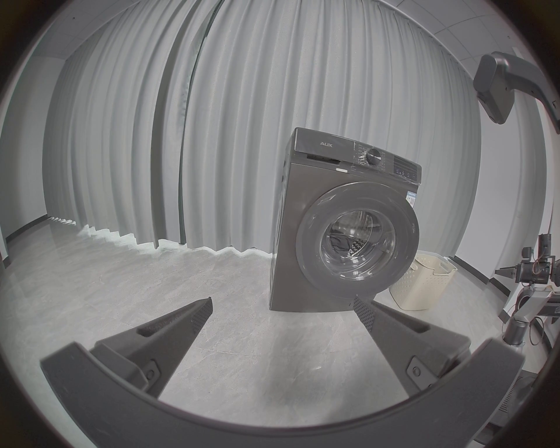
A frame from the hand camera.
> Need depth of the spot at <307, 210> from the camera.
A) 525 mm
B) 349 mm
A) 525 mm
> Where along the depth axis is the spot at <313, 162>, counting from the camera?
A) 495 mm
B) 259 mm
A) 495 mm
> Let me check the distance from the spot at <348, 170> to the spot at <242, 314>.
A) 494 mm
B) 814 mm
B) 814 mm
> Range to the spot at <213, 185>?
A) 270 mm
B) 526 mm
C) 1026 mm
C) 1026 mm
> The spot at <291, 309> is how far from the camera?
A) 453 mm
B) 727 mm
B) 727 mm
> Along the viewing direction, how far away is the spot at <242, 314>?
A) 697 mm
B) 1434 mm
A) 697 mm
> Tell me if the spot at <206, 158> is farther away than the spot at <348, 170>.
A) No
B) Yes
B) Yes
